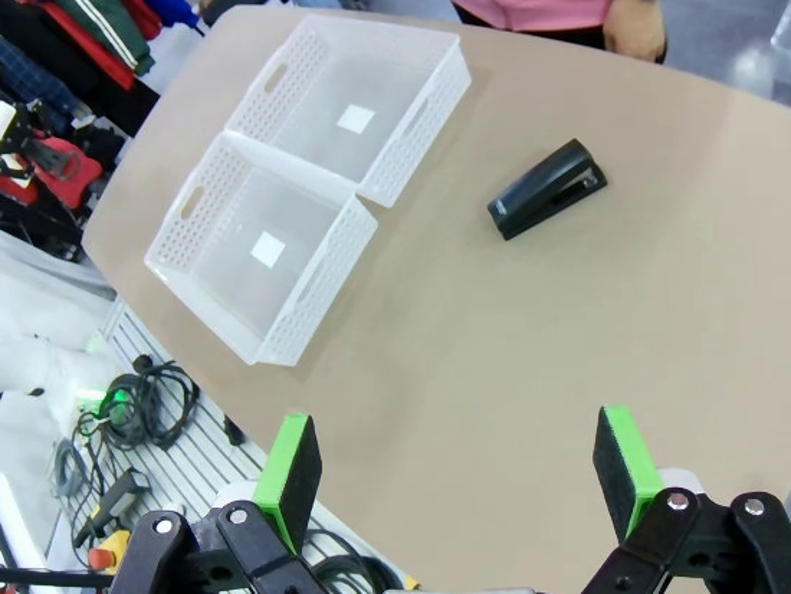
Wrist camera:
Estimate the physical length of the black stapler from the picture.
=> Around 11.0 centimetres
